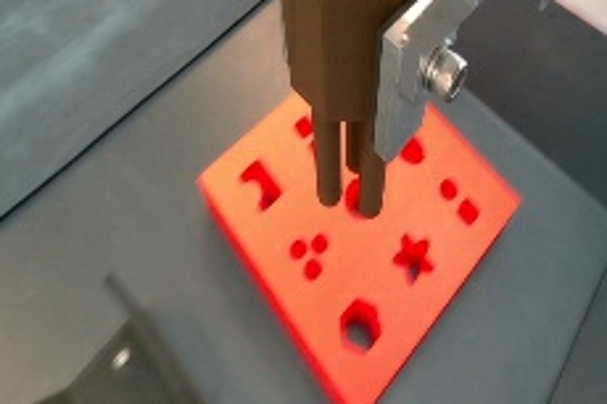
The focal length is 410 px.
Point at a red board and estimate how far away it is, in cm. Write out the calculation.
Location: (354, 294)
Edge pixels: (273, 305), (458, 132)
Apparent size = sqrt((458 - 273)^2 + (305 - 132)^2) = 253 px
True size: about 23.6 cm
Depth = focal length * true size / apparent size = 410 * 23.6 / 253 = 38.2 cm
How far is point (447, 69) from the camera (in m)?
0.11
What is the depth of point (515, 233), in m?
0.45
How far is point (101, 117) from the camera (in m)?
0.48
